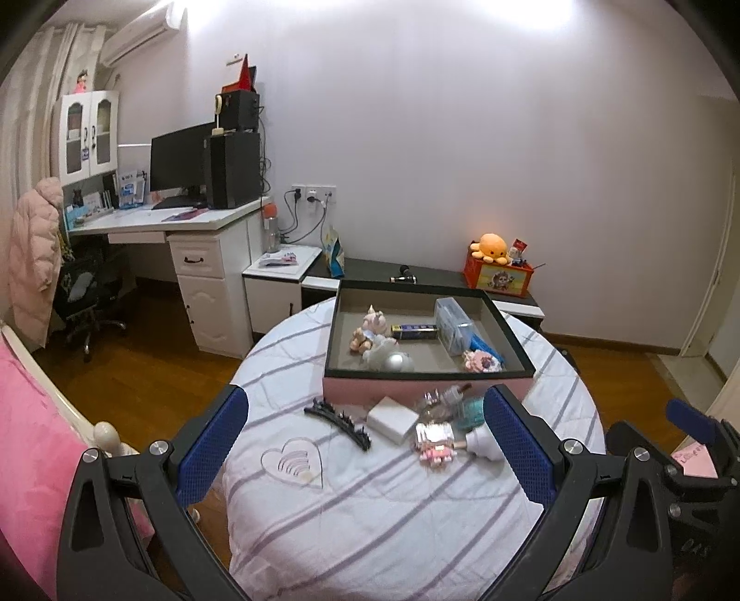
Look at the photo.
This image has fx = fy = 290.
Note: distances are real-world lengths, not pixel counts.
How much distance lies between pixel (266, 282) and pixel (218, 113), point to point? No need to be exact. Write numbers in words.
eighty-six centimetres

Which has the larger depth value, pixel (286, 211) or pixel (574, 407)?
pixel (286, 211)

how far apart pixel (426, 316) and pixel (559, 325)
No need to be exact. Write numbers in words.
one hundred sixty-one centimetres

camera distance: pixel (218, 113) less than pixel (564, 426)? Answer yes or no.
no

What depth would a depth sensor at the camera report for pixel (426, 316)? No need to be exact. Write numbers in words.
fifty-two centimetres

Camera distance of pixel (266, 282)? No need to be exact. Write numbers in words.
one hundred twenty-seven centimetres

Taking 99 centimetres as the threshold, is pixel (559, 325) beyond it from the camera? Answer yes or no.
yes

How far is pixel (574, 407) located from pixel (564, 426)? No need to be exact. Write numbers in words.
five centimetres

